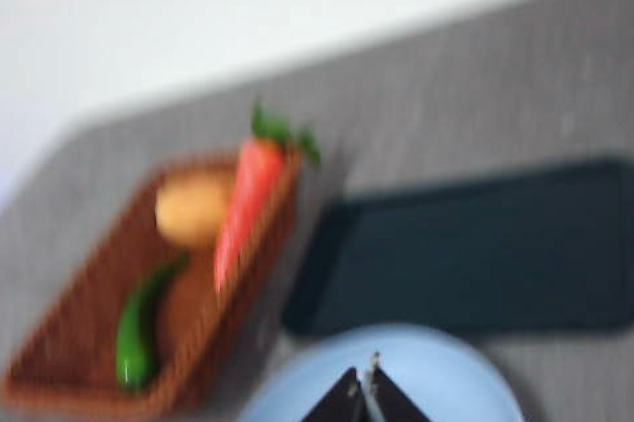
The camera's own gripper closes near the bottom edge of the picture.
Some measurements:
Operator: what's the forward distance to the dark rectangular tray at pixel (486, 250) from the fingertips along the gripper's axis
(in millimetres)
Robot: 313
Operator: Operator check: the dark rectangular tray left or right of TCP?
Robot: right
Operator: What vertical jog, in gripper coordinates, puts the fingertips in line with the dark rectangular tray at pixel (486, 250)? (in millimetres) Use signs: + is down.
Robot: 76
